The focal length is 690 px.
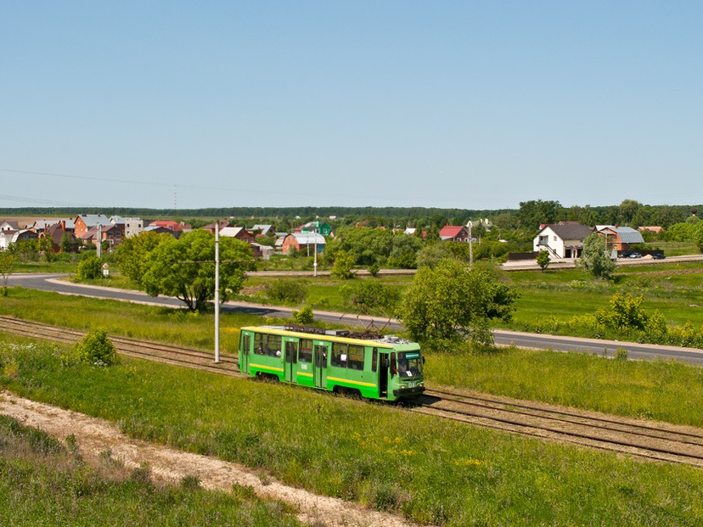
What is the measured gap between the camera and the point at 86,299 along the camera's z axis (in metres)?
72.1

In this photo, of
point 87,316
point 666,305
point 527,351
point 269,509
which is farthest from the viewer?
point 666,305

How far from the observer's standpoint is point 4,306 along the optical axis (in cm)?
6150

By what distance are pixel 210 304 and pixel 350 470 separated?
52.4 m

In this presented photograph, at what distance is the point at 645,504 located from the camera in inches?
661

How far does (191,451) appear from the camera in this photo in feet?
72.1

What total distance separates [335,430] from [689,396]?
15.8 metres

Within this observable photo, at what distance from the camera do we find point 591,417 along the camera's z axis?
27.2 m

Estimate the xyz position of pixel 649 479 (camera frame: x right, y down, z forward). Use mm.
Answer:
(8156, 5922, 19034)

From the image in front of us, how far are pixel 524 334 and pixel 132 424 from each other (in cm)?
3447

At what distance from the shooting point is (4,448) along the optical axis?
20076 mm

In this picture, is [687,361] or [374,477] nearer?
[374,477]

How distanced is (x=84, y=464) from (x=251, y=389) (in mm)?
10987

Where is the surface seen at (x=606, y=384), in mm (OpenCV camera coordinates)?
(11476, 5468, 31296)

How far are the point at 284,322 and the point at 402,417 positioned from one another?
28284 millimetres

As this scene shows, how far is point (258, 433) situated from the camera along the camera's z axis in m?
22.8

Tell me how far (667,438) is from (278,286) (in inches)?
2053

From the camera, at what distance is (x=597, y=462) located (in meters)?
20.6

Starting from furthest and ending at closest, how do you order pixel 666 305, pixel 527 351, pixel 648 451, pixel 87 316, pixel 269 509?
pixel 666 305
pixel 87 316
pixel 527 351
pixel 648 451
pixel 269 509

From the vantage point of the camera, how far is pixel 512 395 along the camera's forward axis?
30893 mm

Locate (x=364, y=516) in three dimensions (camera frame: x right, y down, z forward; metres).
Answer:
(0.31, 6.08, 16.62)

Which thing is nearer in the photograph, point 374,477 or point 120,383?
point 374,477
